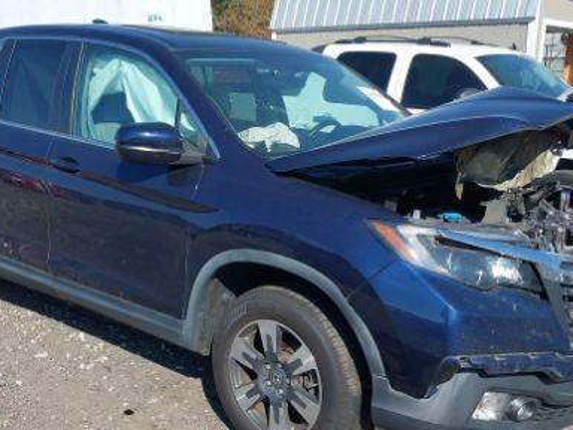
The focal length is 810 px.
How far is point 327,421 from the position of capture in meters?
3.34

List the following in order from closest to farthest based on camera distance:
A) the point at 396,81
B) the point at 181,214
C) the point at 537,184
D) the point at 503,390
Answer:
the point at 503,390, the point at 181,214, the point at 537,184, the point at 396,81

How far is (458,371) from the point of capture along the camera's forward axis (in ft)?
9.93

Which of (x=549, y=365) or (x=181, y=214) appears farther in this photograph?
(x=181, y=214)

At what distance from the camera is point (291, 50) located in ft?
16.0

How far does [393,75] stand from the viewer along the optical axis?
7993 mm

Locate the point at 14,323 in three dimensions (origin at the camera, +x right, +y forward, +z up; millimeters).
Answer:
(-1825, 5333, -723)

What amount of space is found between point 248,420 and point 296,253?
883 mm

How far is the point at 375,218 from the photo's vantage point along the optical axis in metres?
3.22

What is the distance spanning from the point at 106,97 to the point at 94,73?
0.17 meters

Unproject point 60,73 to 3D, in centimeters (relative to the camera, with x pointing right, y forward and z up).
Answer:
(-126, 451, 78)

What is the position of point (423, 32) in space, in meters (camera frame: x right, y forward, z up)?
(3.19, 19.52, 4.27)

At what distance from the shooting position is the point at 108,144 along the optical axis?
414cm

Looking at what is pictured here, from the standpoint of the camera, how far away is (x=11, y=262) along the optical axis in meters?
4.70

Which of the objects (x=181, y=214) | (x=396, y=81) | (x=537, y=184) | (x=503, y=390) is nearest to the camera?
(x=503, y=390)

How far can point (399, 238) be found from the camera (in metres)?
3.13

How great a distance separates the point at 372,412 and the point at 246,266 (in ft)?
2.86

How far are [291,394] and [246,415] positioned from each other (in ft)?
1.05

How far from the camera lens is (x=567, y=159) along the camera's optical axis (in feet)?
22.5

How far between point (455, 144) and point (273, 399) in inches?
53.3

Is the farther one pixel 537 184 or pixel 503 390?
pixel 537 184

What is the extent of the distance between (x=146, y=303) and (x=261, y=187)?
918mm
